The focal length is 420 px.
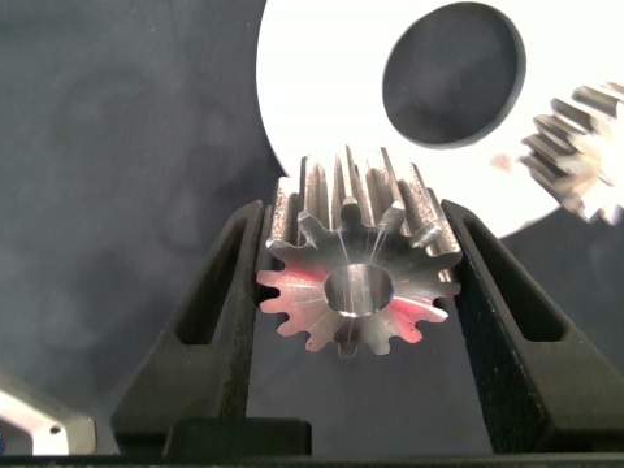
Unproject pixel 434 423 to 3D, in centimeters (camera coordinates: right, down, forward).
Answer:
(7.4, 11.5, 25.5)

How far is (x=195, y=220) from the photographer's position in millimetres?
187

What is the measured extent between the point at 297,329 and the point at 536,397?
2.22 inches

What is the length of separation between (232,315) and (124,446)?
28mm

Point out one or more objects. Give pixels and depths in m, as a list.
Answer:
- gear (354, 260): 0.095 m

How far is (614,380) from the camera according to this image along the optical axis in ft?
0.23

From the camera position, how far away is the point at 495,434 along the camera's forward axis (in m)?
0.08

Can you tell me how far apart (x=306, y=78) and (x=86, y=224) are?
4.67 inches

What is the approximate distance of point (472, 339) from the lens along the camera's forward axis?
9.5cm

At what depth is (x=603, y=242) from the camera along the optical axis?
0.625ft

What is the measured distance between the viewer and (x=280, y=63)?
0.15 m

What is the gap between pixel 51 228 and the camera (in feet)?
0.62

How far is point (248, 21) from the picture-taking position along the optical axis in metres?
0.15

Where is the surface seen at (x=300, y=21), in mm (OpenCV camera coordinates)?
(-4, -71, 141)

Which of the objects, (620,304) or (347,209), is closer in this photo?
(347,209)

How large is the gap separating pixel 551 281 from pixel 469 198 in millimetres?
70

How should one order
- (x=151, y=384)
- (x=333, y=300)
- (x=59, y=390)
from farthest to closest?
(x=59, y=390)
(x=333, y=300)
(x=151, y=384)

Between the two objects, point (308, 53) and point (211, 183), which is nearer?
point (308, 53)
